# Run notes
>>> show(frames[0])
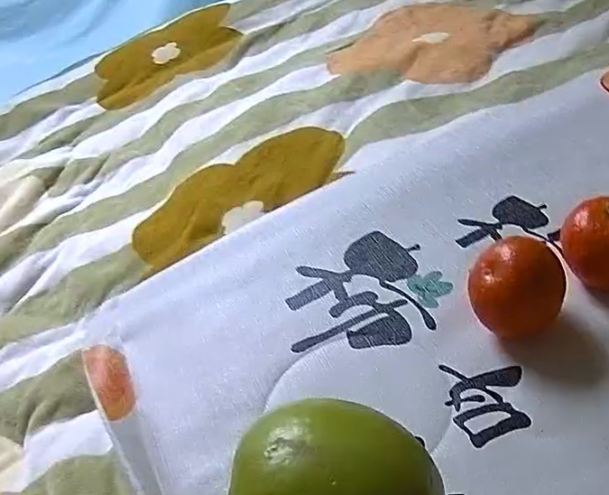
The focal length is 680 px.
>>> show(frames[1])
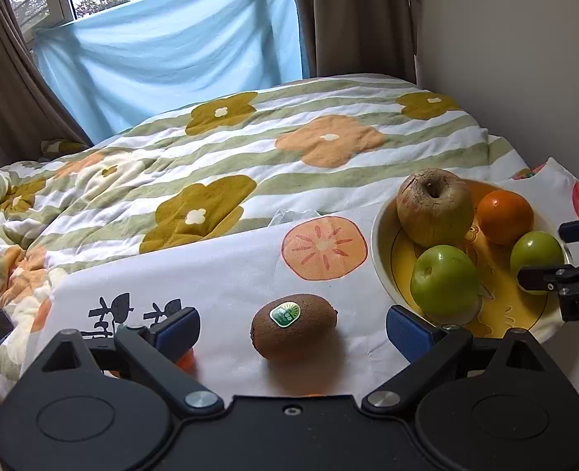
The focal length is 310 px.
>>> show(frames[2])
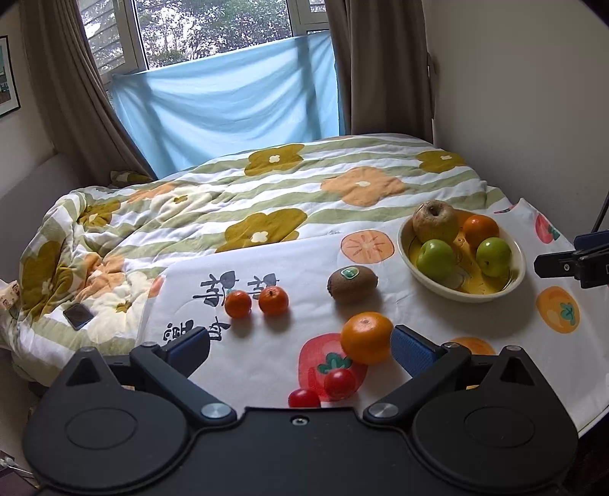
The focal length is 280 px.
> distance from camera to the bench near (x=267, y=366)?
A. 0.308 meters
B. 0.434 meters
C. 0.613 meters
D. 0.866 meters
A
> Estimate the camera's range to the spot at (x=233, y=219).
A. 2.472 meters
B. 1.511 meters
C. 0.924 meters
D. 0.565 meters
C
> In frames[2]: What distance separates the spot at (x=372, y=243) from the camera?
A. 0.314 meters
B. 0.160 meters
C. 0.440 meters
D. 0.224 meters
C
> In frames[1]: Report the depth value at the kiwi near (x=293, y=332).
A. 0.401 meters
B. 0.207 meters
B
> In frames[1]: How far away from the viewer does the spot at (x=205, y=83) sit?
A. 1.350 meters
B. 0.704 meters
A
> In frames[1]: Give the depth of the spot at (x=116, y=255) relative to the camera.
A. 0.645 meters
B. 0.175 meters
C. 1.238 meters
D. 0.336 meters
A
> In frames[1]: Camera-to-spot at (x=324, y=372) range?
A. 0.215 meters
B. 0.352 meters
A
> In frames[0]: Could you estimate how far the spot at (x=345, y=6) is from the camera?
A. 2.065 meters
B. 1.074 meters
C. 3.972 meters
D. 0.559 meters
B
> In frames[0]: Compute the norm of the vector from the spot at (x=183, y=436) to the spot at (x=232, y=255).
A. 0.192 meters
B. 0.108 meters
B
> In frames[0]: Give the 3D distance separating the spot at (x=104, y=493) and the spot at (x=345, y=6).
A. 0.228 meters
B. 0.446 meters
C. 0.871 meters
C
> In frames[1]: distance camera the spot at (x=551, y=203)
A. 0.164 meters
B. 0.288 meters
B
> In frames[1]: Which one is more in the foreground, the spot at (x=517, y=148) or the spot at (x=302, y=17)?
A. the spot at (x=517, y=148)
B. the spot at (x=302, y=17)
A
